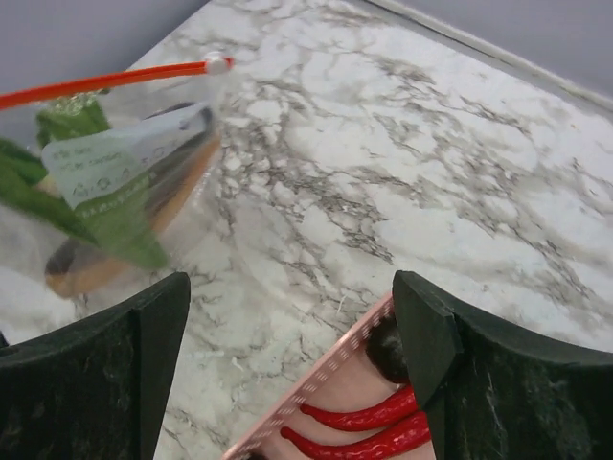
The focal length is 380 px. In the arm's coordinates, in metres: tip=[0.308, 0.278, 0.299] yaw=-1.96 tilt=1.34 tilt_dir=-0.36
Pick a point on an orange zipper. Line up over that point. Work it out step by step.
Orange zipper: at (43, 93)
Where the gripper would land: (331, 351)
Error right in the picture: about -0.172 m
Error up in the picture: about 0.145 m
Picture right, in the arm's axes = (cos(yaw), sin(yaw)) = (cos(-1.96), sin(-1.96)) = (-0.379, -0.925)
Picture up, in the arm's axes = (-sin(yaw), cos(yaw)) = (0.925, -0.379)
Move = error right * picture right + error up * picture up = -0.172 * (-0.379, -0.925) + 0.145 * (0.925, -0.379) = (0.199, 0.104) m
Goal = tip + move = (0.308, 0.278) + (0.199, 0.104) = (0.507, 0.382) m
Distance to move = sqrt(0.199^2 + 0.104^2) = 0.225 m
Already lined up (within 0.02 m)? 0.225 >= 0.02, so no
